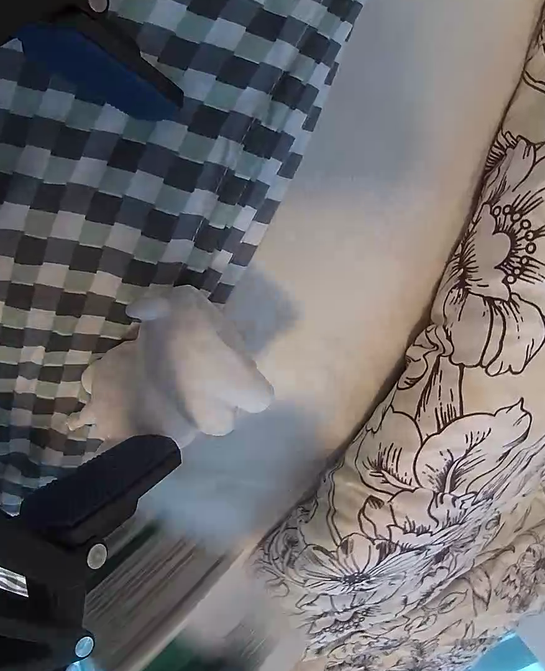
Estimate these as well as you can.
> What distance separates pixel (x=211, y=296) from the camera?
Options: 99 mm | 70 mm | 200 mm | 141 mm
141 mm
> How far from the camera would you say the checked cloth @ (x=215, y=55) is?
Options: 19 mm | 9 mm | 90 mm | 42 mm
90 mm
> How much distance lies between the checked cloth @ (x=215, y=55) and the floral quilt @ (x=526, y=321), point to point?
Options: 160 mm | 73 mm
160 mm
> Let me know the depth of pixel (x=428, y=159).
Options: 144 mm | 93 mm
144 mm
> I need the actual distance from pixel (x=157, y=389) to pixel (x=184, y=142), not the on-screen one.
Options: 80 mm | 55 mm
80 mm
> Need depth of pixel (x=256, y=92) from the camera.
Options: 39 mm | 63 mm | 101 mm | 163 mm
101 mm
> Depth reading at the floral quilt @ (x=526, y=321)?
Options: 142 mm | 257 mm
142 mm
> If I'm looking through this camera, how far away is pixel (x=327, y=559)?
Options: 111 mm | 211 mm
211 mm
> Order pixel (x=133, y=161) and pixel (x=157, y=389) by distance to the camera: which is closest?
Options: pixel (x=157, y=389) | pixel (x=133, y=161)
pixel (x=133, y=161)
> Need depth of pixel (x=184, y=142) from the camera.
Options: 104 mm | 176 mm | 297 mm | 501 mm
104 mm
